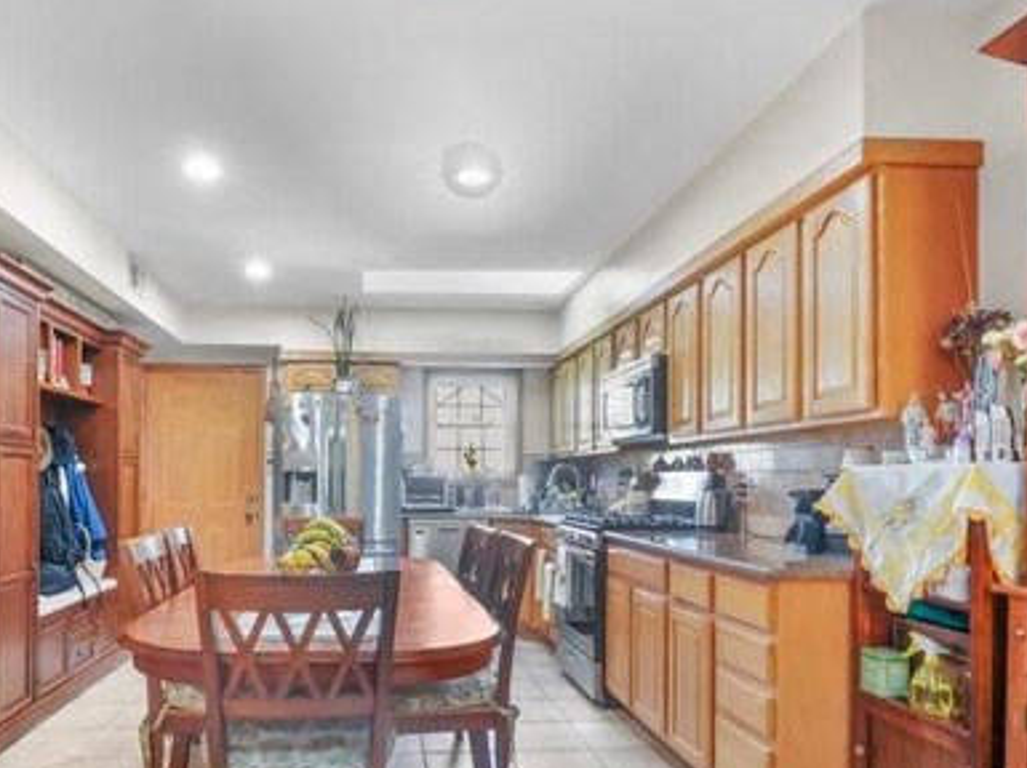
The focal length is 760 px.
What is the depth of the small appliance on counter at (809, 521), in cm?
281.3
